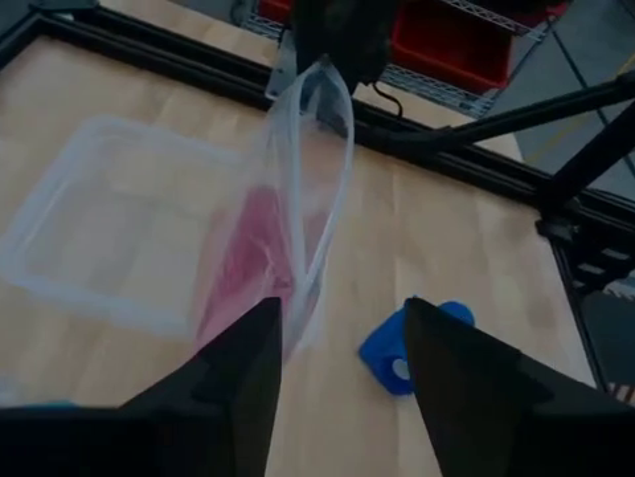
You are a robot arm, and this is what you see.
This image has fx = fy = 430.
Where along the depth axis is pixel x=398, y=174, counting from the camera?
587 mm.
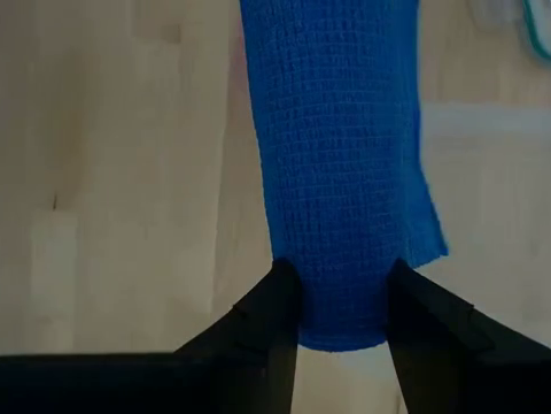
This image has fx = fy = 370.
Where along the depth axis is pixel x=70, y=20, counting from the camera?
333 mm.
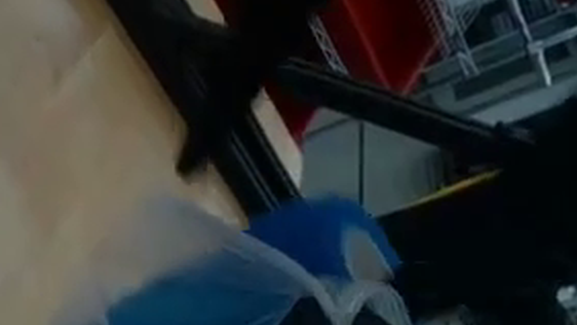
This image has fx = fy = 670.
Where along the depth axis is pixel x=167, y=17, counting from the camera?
445 mm.
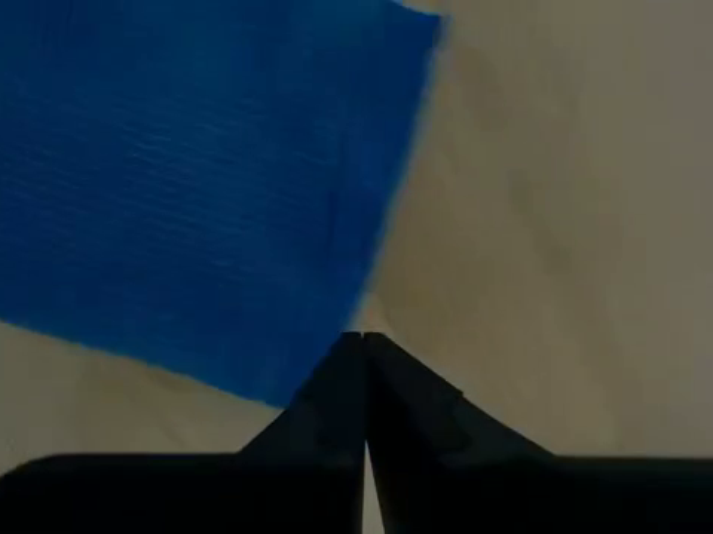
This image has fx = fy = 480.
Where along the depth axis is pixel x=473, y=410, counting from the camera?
70 mm.
